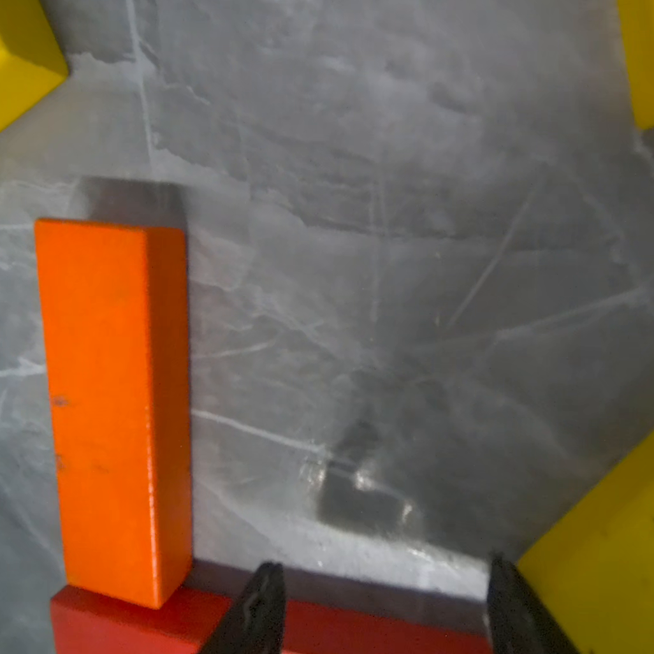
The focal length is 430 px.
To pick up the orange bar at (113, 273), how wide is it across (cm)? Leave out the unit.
3.2

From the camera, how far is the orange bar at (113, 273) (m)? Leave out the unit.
0.093

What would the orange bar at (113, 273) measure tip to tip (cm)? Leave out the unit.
8.8

